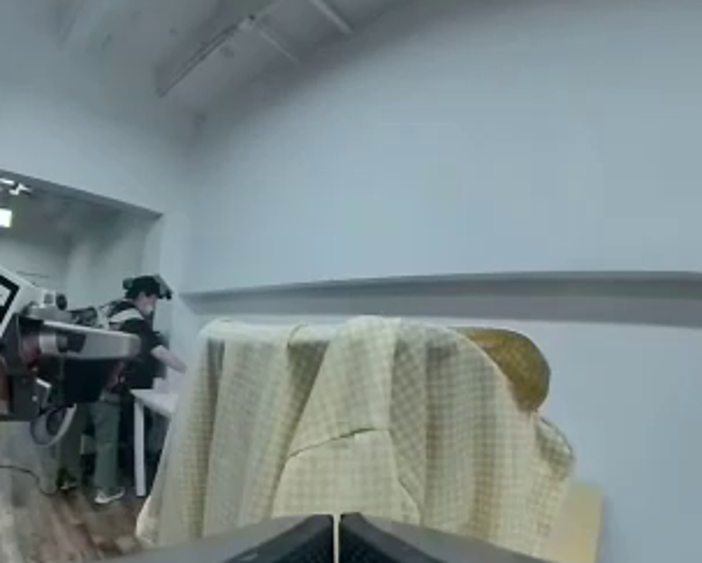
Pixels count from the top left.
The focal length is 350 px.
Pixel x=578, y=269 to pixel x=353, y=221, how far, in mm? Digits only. 1052
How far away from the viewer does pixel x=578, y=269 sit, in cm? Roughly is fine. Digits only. 112
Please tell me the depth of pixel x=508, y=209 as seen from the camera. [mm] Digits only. 1320
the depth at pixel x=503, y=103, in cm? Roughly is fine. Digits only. 140
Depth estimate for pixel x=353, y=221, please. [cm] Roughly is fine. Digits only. 178
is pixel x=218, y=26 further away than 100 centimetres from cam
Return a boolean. true
